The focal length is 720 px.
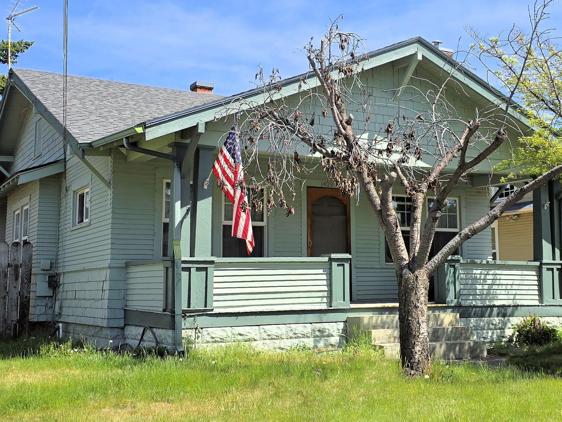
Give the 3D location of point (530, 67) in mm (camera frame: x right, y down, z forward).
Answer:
(4607, -2639, 12929)

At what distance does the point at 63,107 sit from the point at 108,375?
6.42 m

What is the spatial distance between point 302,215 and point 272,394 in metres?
6.88

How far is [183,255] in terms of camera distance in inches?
471

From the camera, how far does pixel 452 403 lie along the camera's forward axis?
759 cm

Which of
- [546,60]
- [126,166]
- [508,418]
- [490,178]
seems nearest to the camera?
[508,418]

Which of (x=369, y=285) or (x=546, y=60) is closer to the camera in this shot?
(x=546, y=60)

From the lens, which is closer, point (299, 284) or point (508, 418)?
point (508, 418)

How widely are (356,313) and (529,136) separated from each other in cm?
499

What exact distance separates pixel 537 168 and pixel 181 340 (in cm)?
677

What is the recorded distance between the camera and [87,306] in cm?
1419

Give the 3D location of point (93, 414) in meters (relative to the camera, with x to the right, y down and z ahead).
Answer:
(-1.84, 2.02, 7.36)

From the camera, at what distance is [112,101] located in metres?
16.2

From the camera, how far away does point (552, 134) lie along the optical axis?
12.8 m

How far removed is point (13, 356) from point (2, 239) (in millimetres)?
10207

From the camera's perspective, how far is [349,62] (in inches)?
432

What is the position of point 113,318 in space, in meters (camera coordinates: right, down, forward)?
(-2.92, 1.89, 13.03)

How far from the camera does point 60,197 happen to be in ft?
54.4

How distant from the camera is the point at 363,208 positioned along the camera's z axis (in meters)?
15.5

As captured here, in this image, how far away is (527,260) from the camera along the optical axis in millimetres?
23152

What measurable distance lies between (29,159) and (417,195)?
39.2 feet

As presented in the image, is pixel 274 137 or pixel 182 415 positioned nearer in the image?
pixel 182 415

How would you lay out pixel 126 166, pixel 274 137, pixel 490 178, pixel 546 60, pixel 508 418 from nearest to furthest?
pixel 508 418 < pixel 546 60 < pixel 274 137 < pixel 126 166 < pixel 490 178
